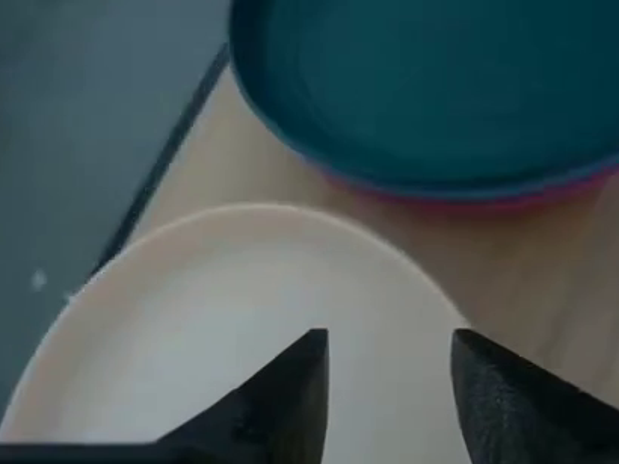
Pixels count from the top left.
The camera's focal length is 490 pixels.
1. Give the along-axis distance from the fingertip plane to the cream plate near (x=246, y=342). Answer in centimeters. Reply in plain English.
The along-axis distance from the fingertips to the cream plate near (x=246, y=342) works out to 7.1 centimeters.
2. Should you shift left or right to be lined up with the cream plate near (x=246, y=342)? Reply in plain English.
Relative to my fingers, the cream plate near (x=246, y=342) is on my left.
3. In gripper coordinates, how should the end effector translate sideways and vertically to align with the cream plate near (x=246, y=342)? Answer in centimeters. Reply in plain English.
Aligning the claw with the cream plate near (x=246, y=342) in gripper coordinates takes 5.1 centimeters to the left and 3.5 centimeters down.
